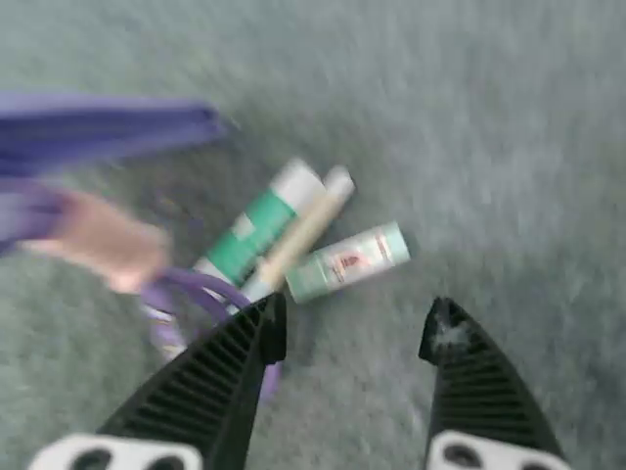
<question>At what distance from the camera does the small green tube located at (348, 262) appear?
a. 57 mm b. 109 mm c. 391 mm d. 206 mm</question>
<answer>d.</answer>
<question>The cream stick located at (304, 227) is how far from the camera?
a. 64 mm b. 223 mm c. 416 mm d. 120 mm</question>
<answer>b.</answer>
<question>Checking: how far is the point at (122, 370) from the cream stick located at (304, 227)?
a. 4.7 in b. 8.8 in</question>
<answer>a.</answer>
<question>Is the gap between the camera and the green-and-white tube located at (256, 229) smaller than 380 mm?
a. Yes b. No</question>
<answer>a.</answer>
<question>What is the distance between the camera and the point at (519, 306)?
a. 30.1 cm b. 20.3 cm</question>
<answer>b.</answer>
